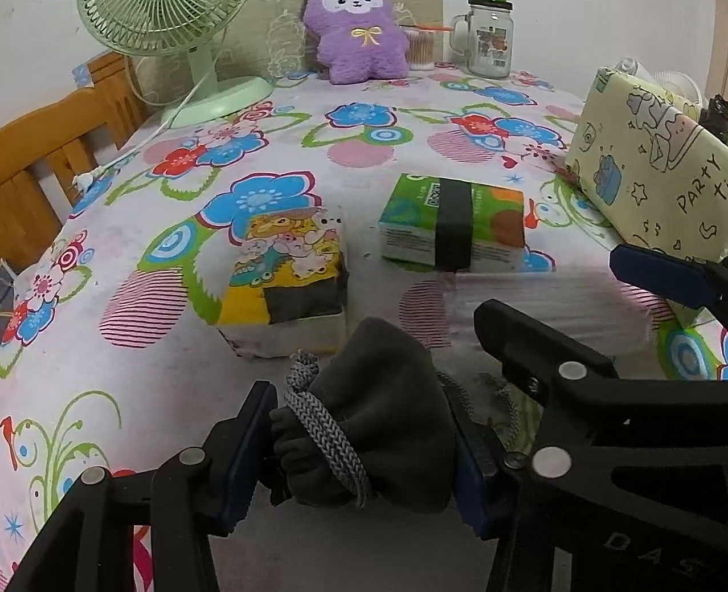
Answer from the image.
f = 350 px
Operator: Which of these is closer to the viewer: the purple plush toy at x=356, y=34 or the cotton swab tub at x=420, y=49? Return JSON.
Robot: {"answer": "purple plush toy"}
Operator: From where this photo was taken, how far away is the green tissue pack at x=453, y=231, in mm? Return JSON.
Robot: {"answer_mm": 158}
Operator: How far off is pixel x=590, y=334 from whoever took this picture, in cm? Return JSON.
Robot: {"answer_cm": 14.1}
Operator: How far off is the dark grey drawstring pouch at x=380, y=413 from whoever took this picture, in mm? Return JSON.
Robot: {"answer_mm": 89}
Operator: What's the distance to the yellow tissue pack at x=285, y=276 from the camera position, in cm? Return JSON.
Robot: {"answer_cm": 14.2}
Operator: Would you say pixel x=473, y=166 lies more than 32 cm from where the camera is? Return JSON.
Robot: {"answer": false}
